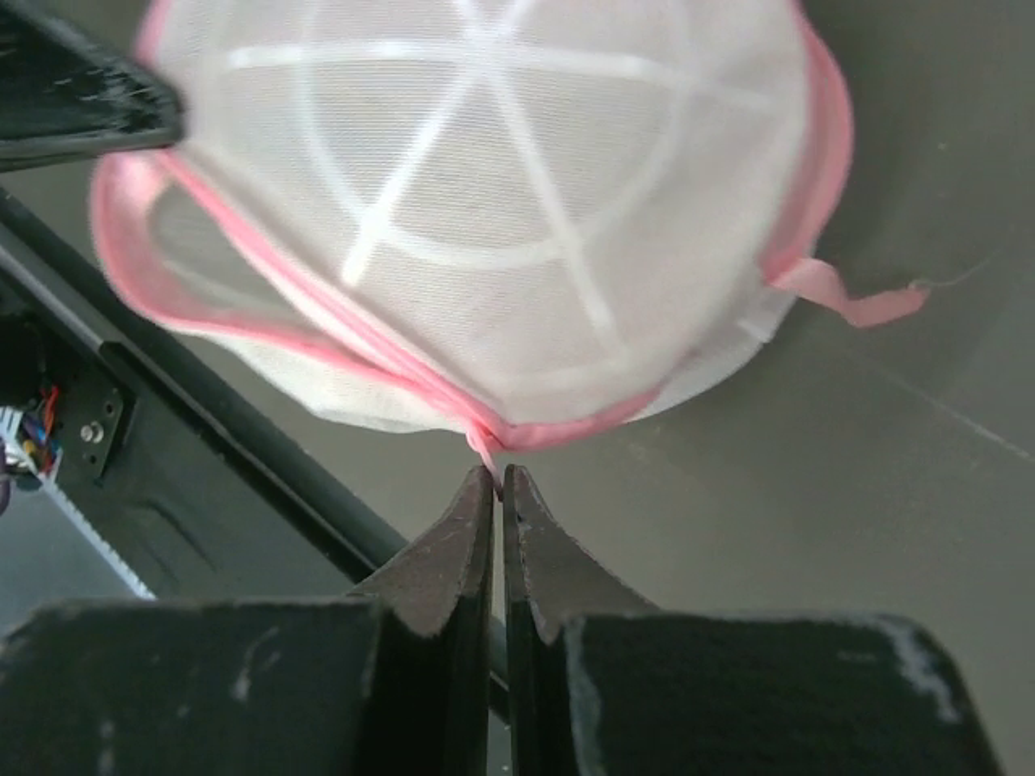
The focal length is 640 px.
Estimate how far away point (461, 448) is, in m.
0.299
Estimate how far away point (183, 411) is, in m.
0.388
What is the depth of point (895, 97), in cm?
21.2
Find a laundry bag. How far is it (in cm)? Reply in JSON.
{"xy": [511, 225], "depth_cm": 14.4}
